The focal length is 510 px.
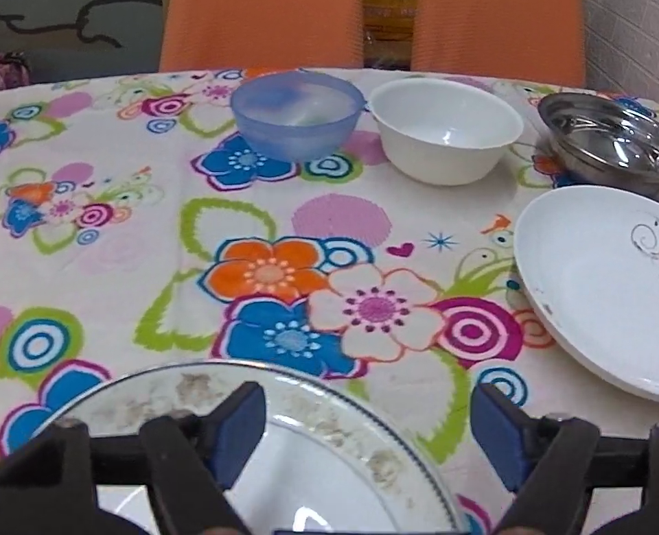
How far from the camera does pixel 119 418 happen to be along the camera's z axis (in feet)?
0.62

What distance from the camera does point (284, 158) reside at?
1.178ft

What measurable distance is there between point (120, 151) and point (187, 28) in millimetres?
573

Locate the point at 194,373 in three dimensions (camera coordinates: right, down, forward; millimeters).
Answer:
(-55, 43, 200)

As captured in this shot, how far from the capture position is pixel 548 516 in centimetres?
6.4

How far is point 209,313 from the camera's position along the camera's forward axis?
0.872 ft

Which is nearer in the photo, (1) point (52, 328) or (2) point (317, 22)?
(1) point (52, 328)

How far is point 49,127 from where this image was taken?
1.371 ft

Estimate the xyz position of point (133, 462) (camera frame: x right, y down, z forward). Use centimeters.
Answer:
(-4.0, 3.8, 9.1)

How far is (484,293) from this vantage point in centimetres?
28.4

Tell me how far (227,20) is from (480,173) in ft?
2.25

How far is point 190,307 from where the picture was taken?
10.57 inches

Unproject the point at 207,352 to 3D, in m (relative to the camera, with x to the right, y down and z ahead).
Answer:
(-0.061, 0.042, 0.247)

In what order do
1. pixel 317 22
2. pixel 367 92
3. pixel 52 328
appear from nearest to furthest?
pixel 52 328 → pixel 367 92 → pixel 317 22

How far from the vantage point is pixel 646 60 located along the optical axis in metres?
0.86

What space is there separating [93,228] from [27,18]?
142.3 centimetres

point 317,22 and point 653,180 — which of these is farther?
point 317,22

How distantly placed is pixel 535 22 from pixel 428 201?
766 millimetres

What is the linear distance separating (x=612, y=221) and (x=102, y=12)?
58.75 inches

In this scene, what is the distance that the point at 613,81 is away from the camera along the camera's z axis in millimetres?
988

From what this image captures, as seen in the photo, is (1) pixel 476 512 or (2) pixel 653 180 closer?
(1) pixel 476 512

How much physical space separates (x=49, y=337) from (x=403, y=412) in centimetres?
19.0

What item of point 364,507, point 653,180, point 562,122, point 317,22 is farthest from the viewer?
point 317,22
